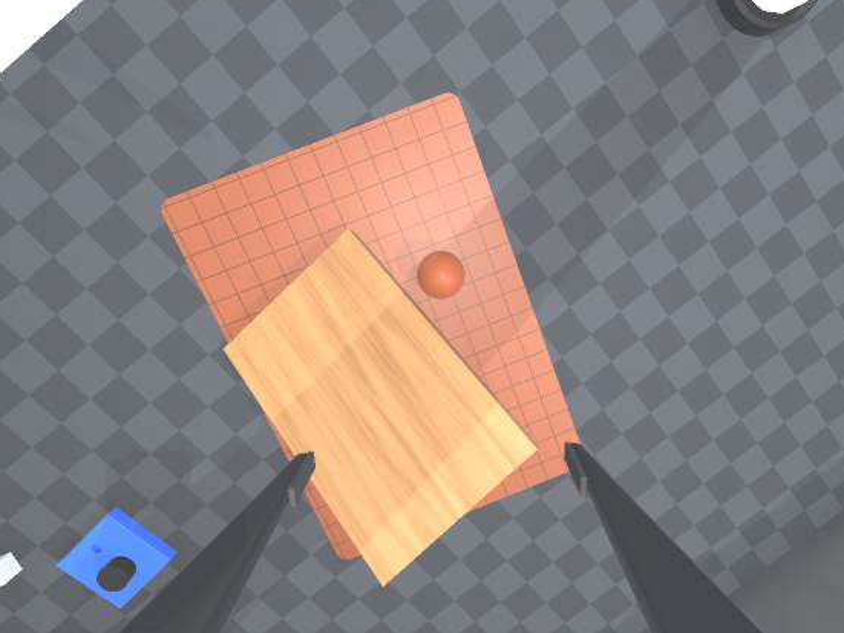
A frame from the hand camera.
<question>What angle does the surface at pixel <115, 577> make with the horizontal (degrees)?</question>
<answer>1</answer>
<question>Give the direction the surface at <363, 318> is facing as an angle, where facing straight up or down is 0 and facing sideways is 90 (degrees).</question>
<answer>26</answer>
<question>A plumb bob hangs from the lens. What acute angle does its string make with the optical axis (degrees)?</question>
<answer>12</answer>
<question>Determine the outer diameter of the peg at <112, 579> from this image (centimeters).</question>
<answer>2.7</answer>
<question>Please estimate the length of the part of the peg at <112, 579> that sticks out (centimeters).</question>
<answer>1.2</answer>
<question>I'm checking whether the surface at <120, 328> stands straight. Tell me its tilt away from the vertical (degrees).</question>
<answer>90</answer>
